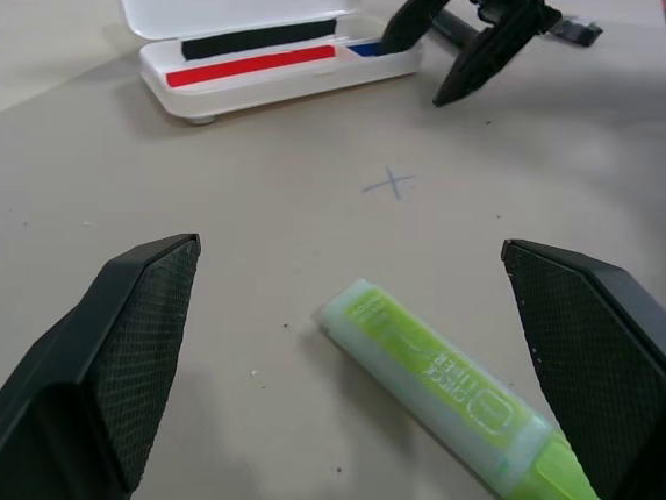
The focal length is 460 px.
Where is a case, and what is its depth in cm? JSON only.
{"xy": [255, 23], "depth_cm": 33.9}
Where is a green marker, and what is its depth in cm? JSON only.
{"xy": [515, 450], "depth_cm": 12.5}
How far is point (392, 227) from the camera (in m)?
0.211
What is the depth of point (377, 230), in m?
0.210
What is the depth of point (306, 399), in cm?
14.7
